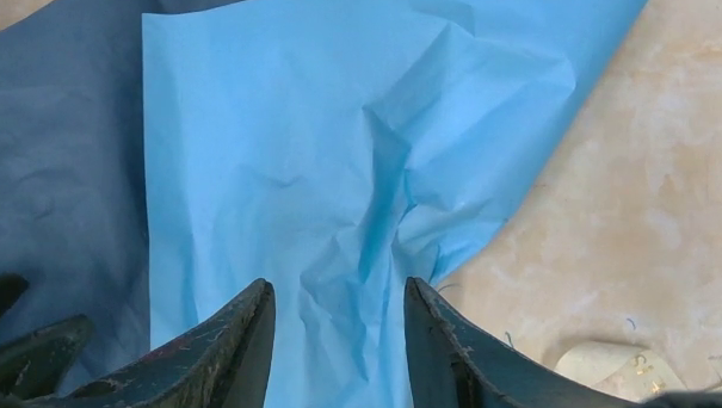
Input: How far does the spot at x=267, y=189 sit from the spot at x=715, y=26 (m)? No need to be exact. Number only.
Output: 0.28
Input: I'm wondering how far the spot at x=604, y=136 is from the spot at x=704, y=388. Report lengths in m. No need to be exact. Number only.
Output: 0.15
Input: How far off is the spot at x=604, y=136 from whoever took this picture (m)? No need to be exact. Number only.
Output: 0.31
